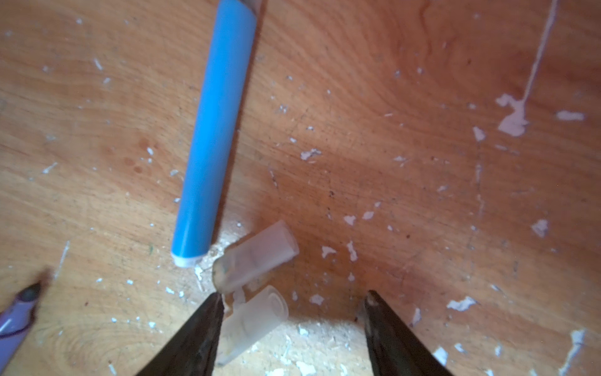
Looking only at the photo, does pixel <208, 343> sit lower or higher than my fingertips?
Lower.
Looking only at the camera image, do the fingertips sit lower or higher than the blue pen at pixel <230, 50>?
Lower.
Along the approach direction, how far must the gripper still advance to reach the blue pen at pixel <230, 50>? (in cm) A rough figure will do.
3cm.
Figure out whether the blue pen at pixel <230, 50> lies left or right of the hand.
Left.
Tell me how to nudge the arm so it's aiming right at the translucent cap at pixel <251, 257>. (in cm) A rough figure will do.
2cm to the left; 2cm up.
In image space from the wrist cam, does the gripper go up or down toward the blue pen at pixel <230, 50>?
Up.
